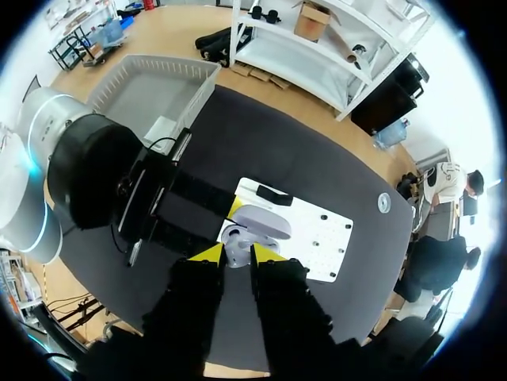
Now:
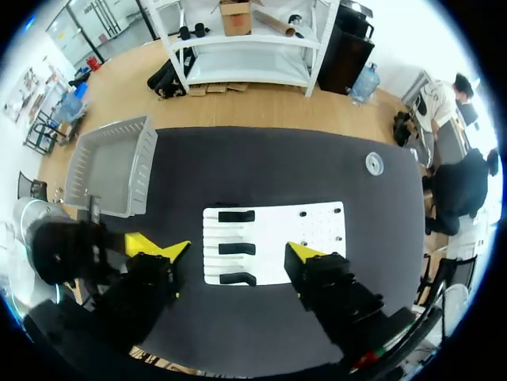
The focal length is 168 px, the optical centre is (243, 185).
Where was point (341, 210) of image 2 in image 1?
[350, 227]
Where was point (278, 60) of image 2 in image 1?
[326, 76]
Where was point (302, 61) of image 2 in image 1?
[346, 87]
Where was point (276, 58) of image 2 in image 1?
[324, 73]
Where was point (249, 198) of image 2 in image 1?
[283, 184]
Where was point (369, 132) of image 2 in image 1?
hidden
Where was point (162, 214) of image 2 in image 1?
[192, 166]
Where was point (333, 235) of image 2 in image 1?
[338, 246]
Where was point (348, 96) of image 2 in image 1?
[372, 137]
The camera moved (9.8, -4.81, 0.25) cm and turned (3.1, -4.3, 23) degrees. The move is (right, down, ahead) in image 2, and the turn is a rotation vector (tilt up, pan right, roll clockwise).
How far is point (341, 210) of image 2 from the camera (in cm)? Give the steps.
Match in image 1: (350, 227)
Lens distortion: too large to triangulate
Depth ≈ 31.4 cm
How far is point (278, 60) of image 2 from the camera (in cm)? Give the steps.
Match in image 1: (326, 76)
Lens distortion: too large to triangulate
Depth ≈ 125.0 cm
